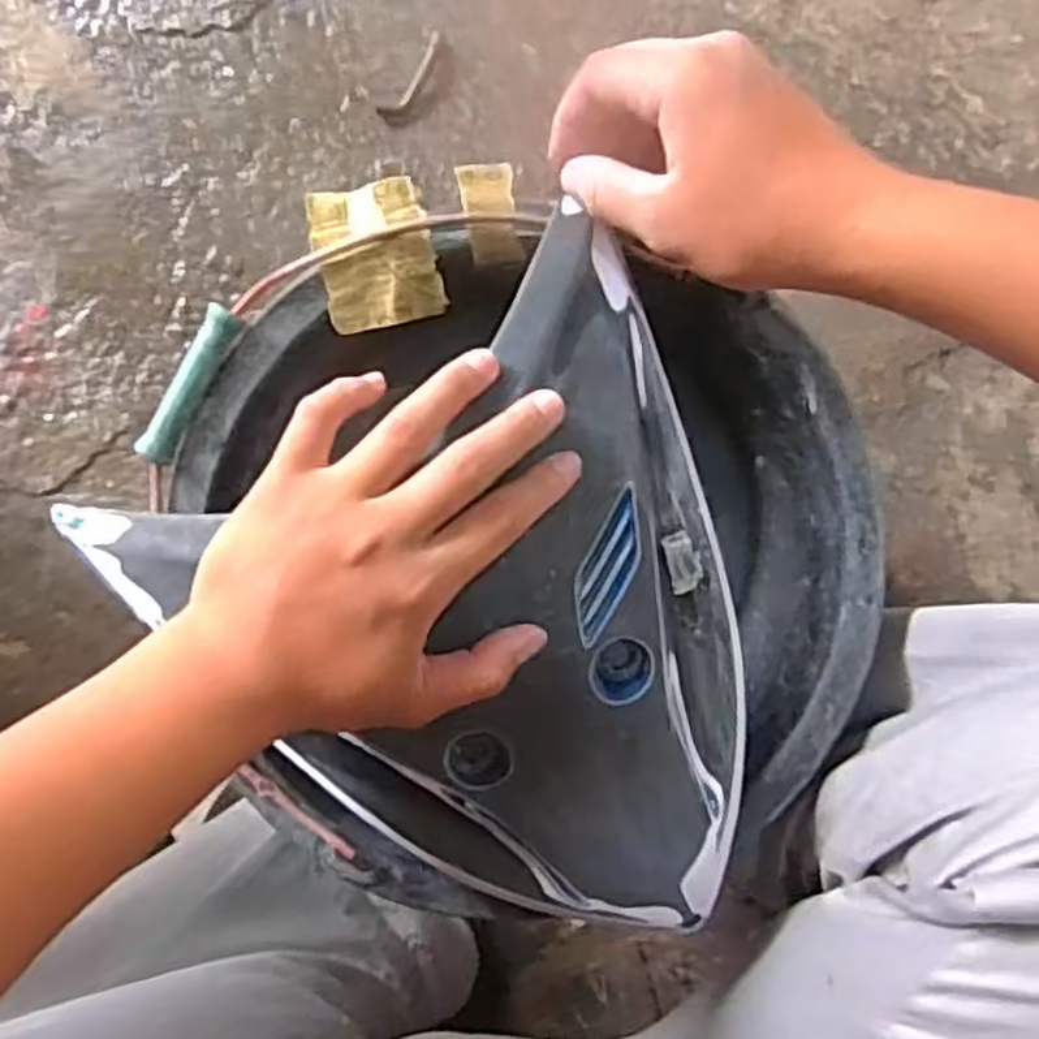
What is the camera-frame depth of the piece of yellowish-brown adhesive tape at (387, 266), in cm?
40.7
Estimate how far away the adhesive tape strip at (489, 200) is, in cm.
41.4
